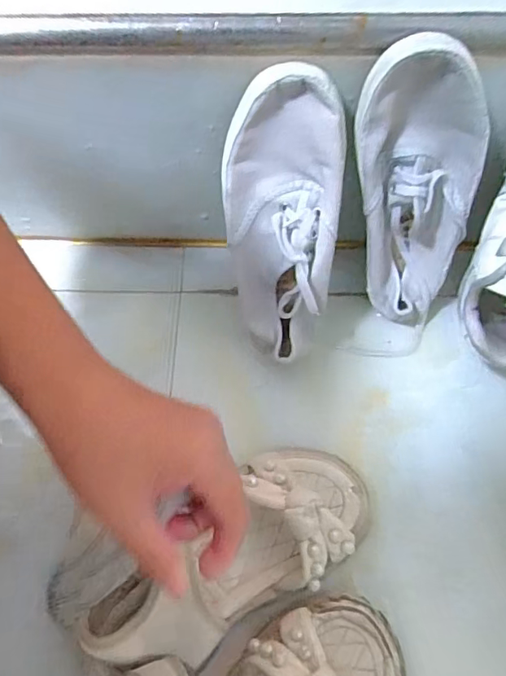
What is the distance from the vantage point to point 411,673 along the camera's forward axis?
1.029ft

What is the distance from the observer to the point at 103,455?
8.53 inches

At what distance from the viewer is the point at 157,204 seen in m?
0.412

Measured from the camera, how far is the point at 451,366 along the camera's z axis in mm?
403

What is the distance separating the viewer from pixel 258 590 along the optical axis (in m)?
0.318

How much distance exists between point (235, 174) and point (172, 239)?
13.4 cm

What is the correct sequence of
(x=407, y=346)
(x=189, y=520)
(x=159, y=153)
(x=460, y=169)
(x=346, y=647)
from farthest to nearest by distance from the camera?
1. (x=407, y=346)
2. (x=159, y=153)
3. (x=460, y=169)
4. (x=346, y=647)
5. (x=189, y=520)

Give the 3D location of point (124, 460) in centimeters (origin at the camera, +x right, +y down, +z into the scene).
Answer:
(-5.6, 5.3, 21.8)

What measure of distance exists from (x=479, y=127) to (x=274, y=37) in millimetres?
132

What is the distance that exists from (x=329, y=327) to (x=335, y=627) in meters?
0.218

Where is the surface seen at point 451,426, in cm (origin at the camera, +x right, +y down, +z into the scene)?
(15.0, 6.7, 38.3)

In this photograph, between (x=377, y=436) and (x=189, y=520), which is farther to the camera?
(x=377, y=436)

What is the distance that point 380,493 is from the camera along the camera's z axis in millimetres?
361

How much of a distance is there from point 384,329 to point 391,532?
0.158 metres

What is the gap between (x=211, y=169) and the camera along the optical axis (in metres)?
0.381

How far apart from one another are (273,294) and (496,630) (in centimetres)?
26.9

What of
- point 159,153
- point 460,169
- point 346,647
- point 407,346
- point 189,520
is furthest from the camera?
point 407,346

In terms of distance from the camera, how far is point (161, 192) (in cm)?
40.1

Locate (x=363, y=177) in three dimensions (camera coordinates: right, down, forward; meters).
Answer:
(0.072, -0.105, 0.337)

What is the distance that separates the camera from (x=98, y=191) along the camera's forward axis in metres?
0.402

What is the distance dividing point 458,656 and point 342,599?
8.4 cm

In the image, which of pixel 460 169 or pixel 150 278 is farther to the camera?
pixel 150 278

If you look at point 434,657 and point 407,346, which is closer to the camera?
point 434,657
